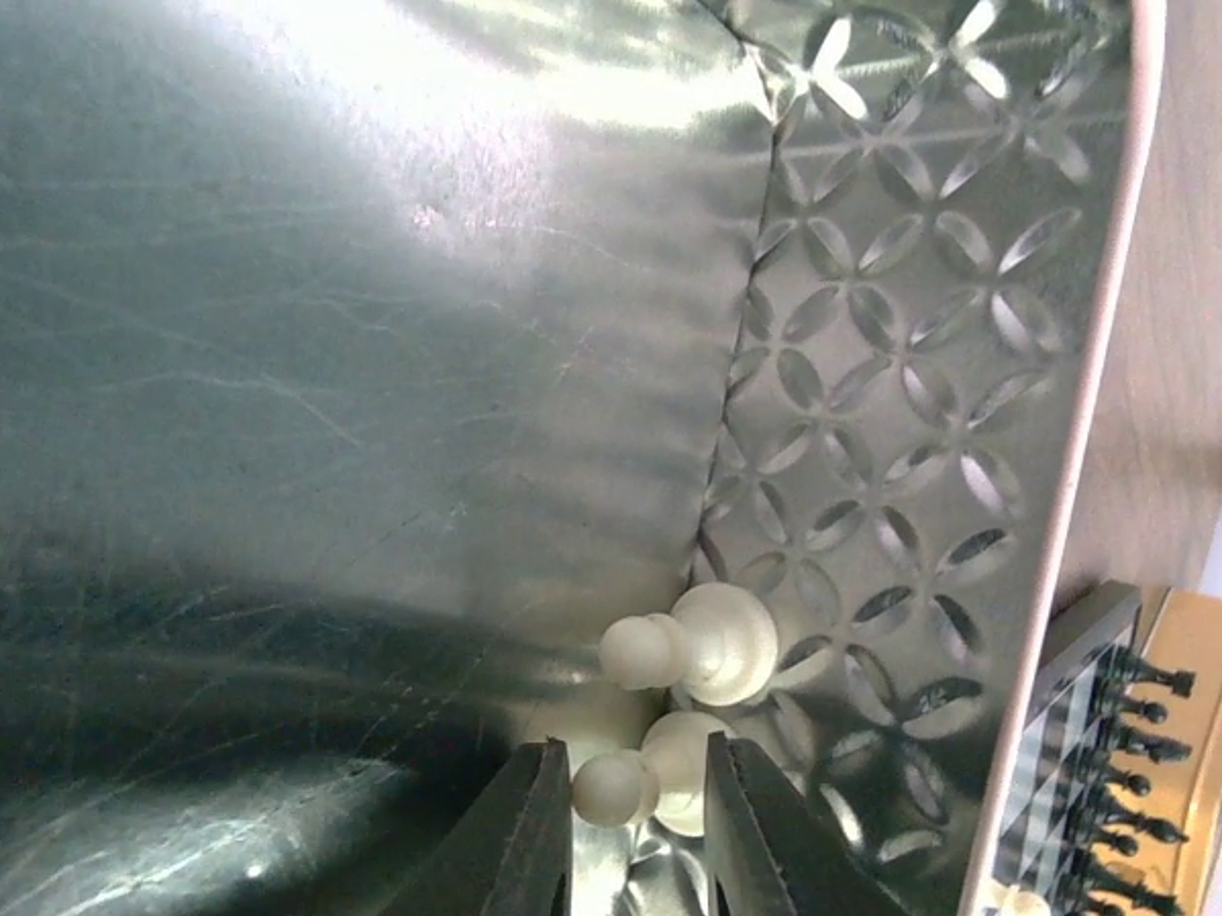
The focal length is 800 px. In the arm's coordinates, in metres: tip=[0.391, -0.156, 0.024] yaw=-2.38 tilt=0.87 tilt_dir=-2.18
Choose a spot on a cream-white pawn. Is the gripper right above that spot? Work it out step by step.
Cream-white pawn: at (715, 647)
Spot straight below the gripper: (633, 784)
Offset right in the picture ≈ 0.016 m
Offset up in the picture ≈ 0.012 m
Picture right, in the arm's axes = (cos(yaw), sin(yaw)) = (cos(-2.38), sin(-2.38)) = (-0.724, -0.690)
Picture up, in the arm's axes = (-sin(yaw), cos(yaw)) = (0.690, -0.724)
Move = offset right · picture right + offset up · picture up = 0.016 · (-0.724, -0.690) + 0.012 · (0.690, -0.724) = (-0.003, -0.020) m
Goal = tip + move = (0.391, -0.156) + (-0.003, -0.020) = (0.388, -0.176) m
Length of the move = √((-0.003)² + (-0.020)²) = 0.02022 m
Lined up (within 0.02 m)? 0.02022 ≥ 0.02, so no
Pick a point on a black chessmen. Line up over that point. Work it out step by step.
Black chessmen: at (1131, 668)
Spot straight below the gripper: (633, 784)
Offset right in the picture ≈ 0.295 m
Offset up in the picture ≈ -0.102 m (measured parallel to the ground, though from here the point appears above the landing spot)
Picture right, in the arm's axes = (cos(yaw), sin(yaw)) = (cos(-2.38), sin(-2.38)) = (-0.724, -0.690)
Picture up, in the arm's axes = (-sin(yaw), cos(yaw)) = (0.690, -0.724)
Move = offset right · picture right + offset up · picture up = 0.295 · (-0.724, -0.690) + (-0.102) · (0.690, -0.724) = (-0.284, -0.130) m
Goal = tip + move = (0.391, -0.156) + (-0.284, -0.130) = (0.107, -0.286) m
Length of the move = √((-0.284)² + (-0.130)²) = 0.312 m
Lined up to begin with (within 0.02 m)? 0.312 ≥ 0.02, so no
